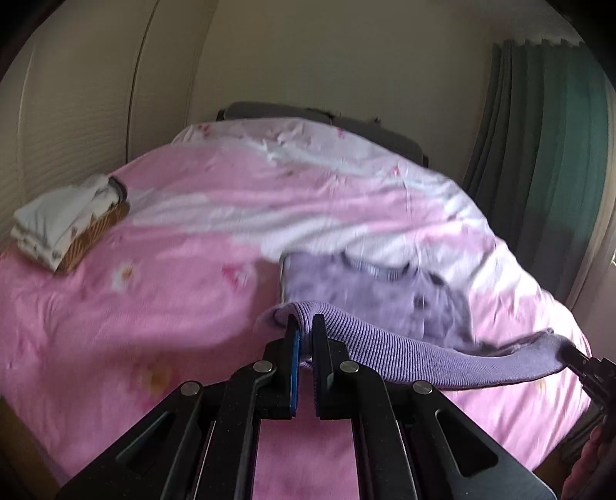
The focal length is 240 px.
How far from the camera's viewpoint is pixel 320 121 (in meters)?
1.71

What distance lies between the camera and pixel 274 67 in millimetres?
1605

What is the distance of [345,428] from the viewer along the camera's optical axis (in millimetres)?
186

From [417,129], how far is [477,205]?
940 mm

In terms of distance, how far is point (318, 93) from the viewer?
175.1cm

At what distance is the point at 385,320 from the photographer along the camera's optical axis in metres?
0.29

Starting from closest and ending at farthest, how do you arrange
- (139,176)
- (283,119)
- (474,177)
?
(139,176), (283,119), (474,177)

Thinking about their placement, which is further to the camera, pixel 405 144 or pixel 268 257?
pixel 405 144

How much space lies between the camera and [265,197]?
0.54m

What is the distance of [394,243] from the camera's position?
0.48m

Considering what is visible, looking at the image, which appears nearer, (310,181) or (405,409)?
(405,409)

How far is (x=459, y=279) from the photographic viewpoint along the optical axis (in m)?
0.44

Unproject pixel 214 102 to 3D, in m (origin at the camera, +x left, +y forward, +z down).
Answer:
(0.857, 1.759, -1.507)

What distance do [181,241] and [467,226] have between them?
834mm

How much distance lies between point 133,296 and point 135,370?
0.11 metres

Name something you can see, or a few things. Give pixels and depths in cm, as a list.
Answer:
- small purple knit garment (370,292): 33.5 cm
- dark headboard (347,123): 178.0 cm
- pink flowered bed cover (154,277): 28.7 cm

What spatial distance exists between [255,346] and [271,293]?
9.7 centimetres

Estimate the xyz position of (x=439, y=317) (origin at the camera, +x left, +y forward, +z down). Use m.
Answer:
(-0.204, 0.311, 0.085)
